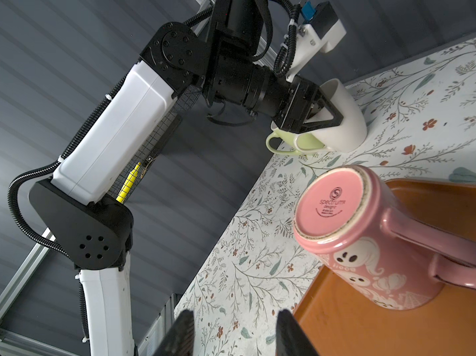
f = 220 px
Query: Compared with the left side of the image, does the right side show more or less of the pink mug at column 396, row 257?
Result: more
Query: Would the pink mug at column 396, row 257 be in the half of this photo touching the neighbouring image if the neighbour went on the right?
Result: yes
